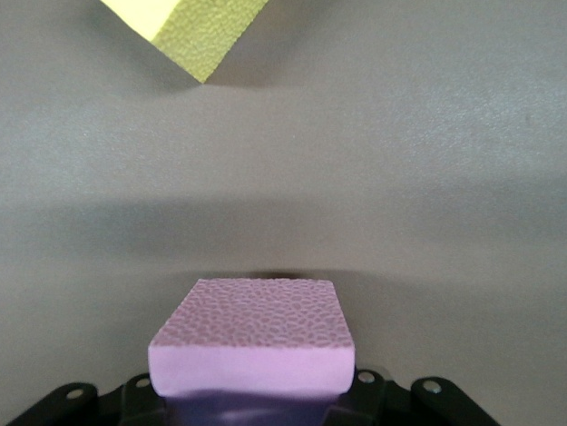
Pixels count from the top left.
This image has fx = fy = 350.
- Of the matte pink foam cube at pixel (251, 335) and the point at (520, 63), which one is farther from the camera?
- the point at (520, 63)
- Let me check the distance from the matte pink foam cube at pixel (251, 335) to the point at (41, 101). Give it in inches.
- ~6.8 in
- The point at (338, 144) or the point at (293, 347), which one's closer?
- the point at (293, 347)
- Now find how far the point at (540, 52) is from the point at (356, 59). Give it in inches.
- ~3.4 in
- The point at (520, 63) to the point at (293, 347), how far in inches?
- ~6.7 in
